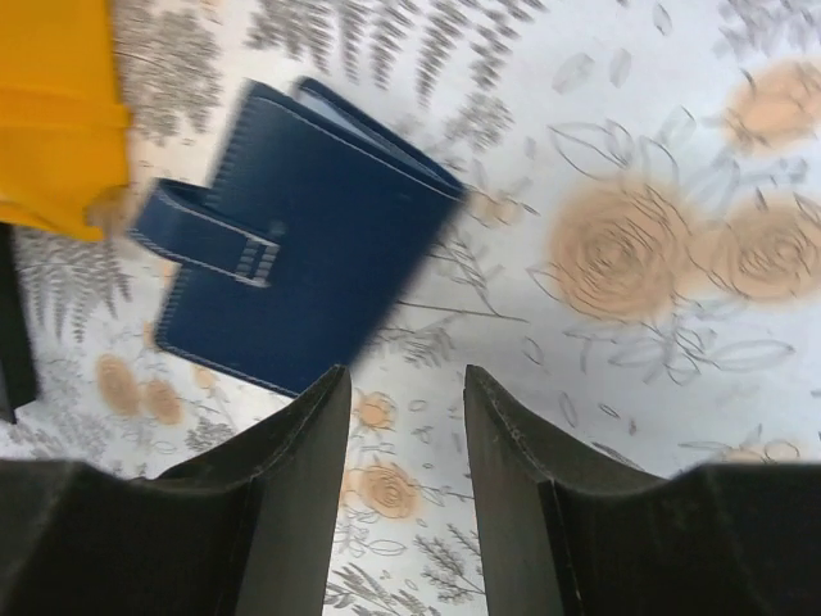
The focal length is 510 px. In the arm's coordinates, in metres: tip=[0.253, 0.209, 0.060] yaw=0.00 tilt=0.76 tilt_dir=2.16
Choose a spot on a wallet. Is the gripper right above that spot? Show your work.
Wallet: at (321, 212)
Going straight down, the gripper lands at: (465, 337)
Error right in the image ~ -0.034 m
Error up in the image ~ 0.047 m
Image right, in the arm's axes = (cos(yaw), sin(yaw)) = (cos(0.00), sin(0.00)) = (1.000, 0.000)
Image up, in the arm's axes = (-sin(yaw), cos(yaw)) = (0.000, 1.000)
Move = error right * image right + error up * image up = -0.034 * (1.000, 0.000) + 0.047 * (0.000, 1.000) = (-0.034, 0.047) m
New position = tip + move = (0.253, 0.209) + (-0.034, 0.047) = (0.219, 0.256) m
Distance to move = sqrt((-0.034)**2 + 0.047**2) = 0.058 m
Lined up (within 0.02 m)? 0.058 >= 0.02, so no
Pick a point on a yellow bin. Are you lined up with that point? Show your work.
Yellow bin: at (64, 118)
Going straight down, the gripper lands at: (465, 337)
Error right in the image ~ -0.168 m
Error up in the image ~ 0.082 m
Image right, in the arm's axes = (cos(yaw), sin(yaw)) = (cos(0.00), sin(0.00)) = (1.000, 0.000)
Image up, in the arm's axes = (-sin(yaw), cos(yaw)) = (0.000, 1.000)
Move = error right * image right + error up * image up = -0.168 * (1.000, 0.000) + 0.082 * (0.000, 1.000) = (-0.168, 0.082) m
New position = tip + move = (0.253, 0.209) + (-0.168, 0.082) = (0.085, 0.291) m
Distance to move = sqrt((-0.168)**2 + 0.082**2) = 0.187 m
Lined up (within 0.02 m)? 0.187 >= 0.02, so no
